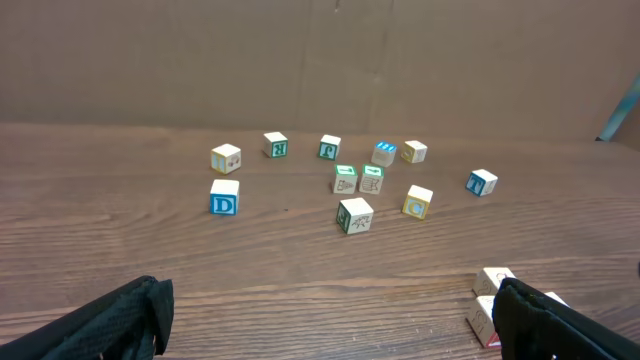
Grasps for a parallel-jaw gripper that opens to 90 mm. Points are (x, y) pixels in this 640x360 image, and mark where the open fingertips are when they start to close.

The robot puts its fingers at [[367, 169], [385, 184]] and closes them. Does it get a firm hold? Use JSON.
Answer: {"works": false, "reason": "slips"}

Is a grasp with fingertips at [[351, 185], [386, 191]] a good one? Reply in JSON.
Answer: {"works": false, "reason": "blocked"}

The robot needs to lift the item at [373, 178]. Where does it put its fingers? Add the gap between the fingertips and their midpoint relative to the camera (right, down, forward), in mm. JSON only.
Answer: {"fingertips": [[349, 175], [393, 191]], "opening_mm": 71, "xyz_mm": [74, 3, 481]}

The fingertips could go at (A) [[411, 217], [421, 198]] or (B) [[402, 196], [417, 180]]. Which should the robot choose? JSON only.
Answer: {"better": "A", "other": "finger_hits_object"}

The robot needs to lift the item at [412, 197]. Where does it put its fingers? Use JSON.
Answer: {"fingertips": [[397, 200], [433, 213]]}

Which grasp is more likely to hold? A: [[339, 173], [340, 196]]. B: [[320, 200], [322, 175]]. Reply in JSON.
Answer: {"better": "A", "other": "misses"}

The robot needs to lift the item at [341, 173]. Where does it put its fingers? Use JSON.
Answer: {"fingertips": [[332, 172], [342, 197]]}

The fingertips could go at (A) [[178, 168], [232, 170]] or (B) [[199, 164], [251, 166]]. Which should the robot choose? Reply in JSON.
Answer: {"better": "B", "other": "finger_hits_object"}

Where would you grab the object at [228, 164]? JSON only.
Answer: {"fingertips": [[203, 164], [246, 164]]}

